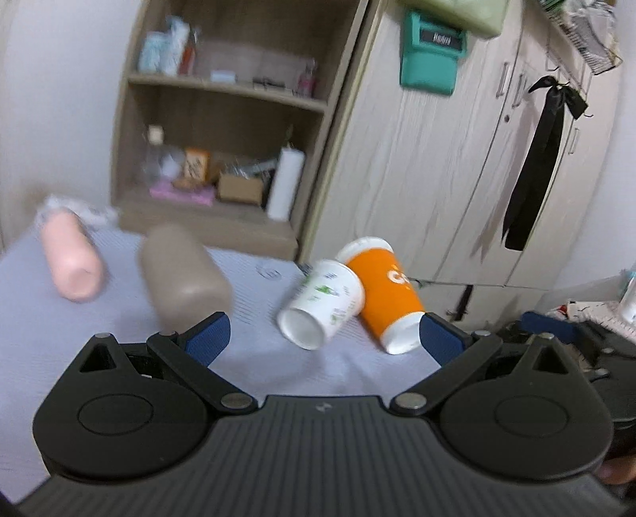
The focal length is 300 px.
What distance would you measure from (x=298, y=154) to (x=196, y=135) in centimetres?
36.0

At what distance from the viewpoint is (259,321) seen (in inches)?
11.78

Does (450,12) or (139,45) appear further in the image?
(139,45)

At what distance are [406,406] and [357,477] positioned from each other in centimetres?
2.3

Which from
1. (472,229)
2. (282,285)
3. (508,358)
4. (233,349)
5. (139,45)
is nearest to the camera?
(508,358)

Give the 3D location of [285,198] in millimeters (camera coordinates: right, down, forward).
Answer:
(-91, -116, 734)

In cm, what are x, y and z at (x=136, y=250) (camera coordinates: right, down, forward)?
(-23.6, 0.7, 32.5)

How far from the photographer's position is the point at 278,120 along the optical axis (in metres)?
0.83

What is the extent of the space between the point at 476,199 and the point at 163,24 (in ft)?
3.02

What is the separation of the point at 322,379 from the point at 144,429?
0.23 meters

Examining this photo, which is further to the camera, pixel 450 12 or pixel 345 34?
pixel 345 34

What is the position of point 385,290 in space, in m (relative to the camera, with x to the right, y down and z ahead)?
(0.070, 0.050, 0.318)

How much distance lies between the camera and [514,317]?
3.519ft

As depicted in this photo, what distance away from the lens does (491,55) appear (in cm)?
50.9

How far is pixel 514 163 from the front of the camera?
663mm

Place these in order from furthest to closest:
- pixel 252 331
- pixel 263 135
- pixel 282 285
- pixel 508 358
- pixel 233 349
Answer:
pixel 263 135 > pixel 282 285 > pixel 252 331 > pixel 233 349 > pixel 508 358

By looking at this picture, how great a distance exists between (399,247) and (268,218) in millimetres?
337

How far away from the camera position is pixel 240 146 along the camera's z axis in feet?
2.78

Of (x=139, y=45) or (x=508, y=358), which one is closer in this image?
(x=508, y=358)

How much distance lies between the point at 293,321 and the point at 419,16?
0.58 m

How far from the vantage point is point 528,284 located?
38.34 inches

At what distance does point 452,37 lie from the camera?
0.45 metres

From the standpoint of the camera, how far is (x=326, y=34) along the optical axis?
2.344 ft
